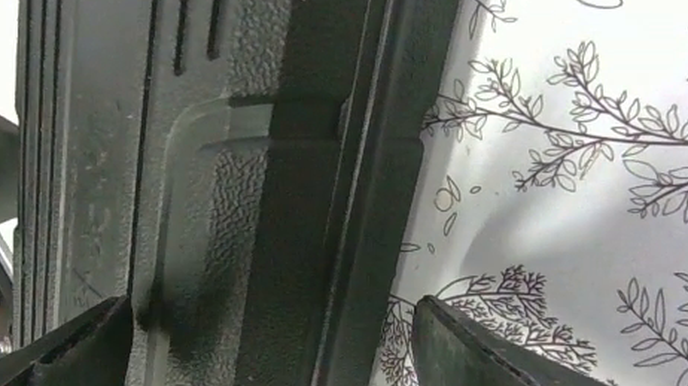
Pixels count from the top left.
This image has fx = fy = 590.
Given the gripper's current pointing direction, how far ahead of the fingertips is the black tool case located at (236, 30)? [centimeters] 1.9 cm
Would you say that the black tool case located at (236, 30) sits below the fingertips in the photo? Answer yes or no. No
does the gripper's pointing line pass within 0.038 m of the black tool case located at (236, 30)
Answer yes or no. No
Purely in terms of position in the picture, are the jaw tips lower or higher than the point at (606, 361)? Higher
